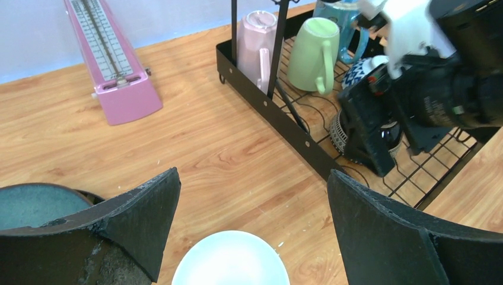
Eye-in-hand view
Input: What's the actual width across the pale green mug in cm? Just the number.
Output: 7.9
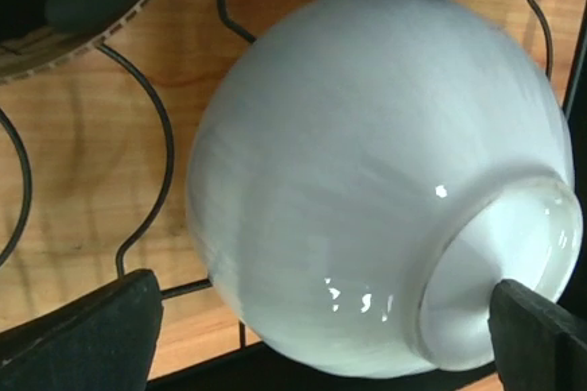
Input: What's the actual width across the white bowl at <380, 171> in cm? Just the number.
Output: 10.0
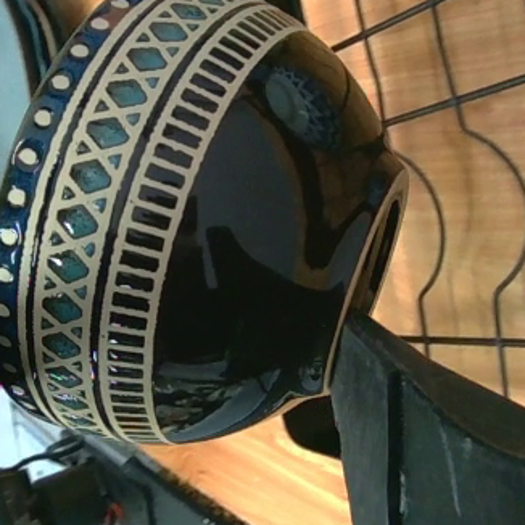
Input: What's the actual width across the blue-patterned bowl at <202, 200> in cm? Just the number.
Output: 7.6
